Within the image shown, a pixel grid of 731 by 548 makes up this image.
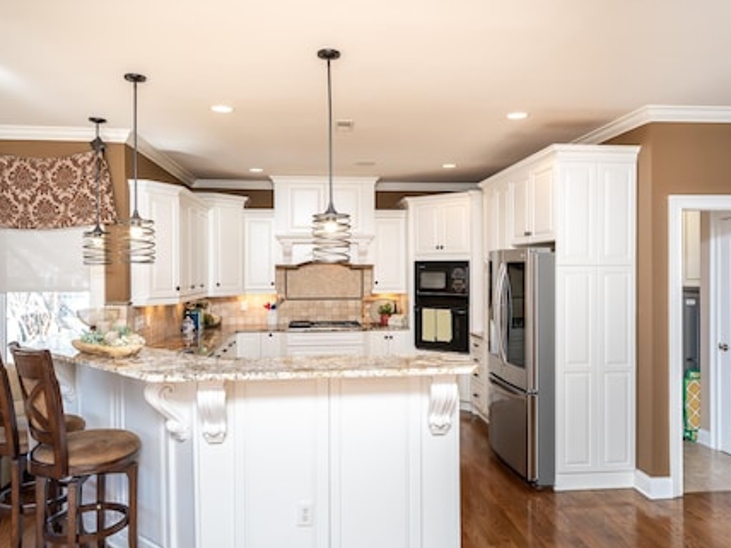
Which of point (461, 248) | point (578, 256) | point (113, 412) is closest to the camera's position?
point (113, 412)

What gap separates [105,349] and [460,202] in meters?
4.08

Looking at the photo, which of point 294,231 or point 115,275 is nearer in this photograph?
point 115,275

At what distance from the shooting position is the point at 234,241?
6344mm

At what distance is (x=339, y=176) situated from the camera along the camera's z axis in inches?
250

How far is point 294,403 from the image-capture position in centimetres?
276

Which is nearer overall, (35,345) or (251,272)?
(35,345)

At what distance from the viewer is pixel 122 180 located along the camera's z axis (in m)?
4.47

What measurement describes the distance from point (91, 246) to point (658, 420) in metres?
3.92

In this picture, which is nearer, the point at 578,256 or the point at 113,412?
the point at 113,412

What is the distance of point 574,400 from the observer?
13.4 ft

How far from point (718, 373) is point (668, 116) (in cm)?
239

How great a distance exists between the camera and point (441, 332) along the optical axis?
6.21 metres

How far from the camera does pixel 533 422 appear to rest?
4.07m

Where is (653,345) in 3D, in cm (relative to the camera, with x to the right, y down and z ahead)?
(194, 48, 394)

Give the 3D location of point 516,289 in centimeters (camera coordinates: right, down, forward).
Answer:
(111, 11, 429)

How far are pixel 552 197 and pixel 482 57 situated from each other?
58.4 inches

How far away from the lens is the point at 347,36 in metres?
2.67

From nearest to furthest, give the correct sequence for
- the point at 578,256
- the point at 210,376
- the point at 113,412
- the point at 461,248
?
the point at 210,376, the point at 113,412, the point at 578,256, the point at 461,248

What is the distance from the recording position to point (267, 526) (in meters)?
2.75

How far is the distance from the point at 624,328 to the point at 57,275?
13.6ft

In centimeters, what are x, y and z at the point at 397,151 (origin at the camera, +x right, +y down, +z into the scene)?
(28, -108, 517)

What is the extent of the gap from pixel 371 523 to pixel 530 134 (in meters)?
3.17
